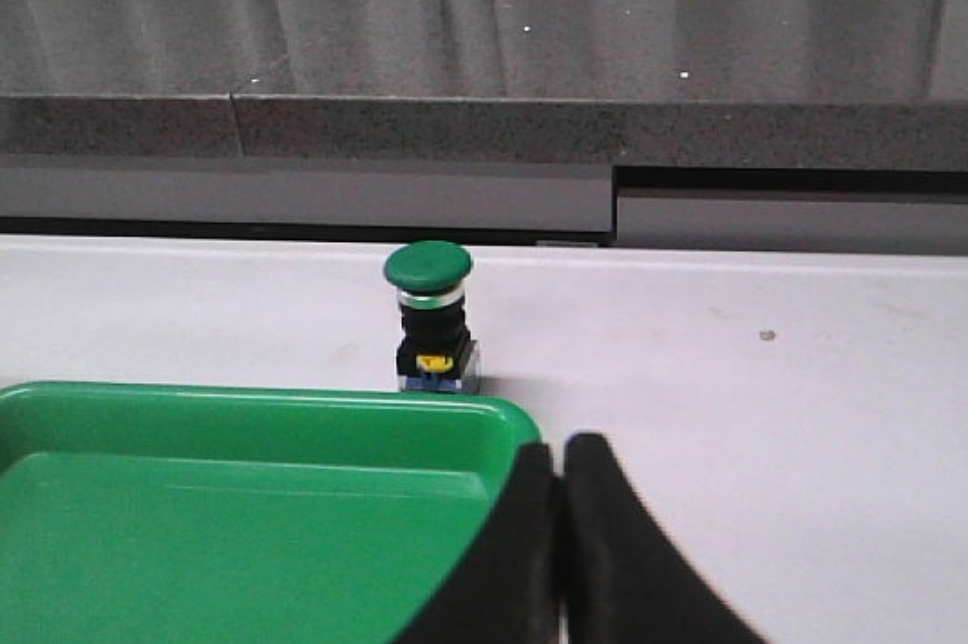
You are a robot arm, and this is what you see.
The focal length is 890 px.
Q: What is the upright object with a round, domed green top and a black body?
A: A push button
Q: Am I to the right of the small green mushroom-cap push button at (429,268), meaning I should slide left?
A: yes
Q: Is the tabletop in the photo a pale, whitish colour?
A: Yes, it is.
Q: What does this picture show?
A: A green mushroom-head push button stands on a whitish table behind a green plastic tray, with dark gripper fingers in the foreground and a speckled grey ledge in the background.
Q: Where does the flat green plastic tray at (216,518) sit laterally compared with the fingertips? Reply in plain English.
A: Centering the tool tip on the flat green plastic tray at (216,518) calls for a sideways translation of 13.9 centimetres to the left.
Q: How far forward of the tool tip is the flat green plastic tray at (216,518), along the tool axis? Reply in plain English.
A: The along-axis distance from the fingertips to the flat green plastic tray at (216,518) works out to 20.1 centimetres.
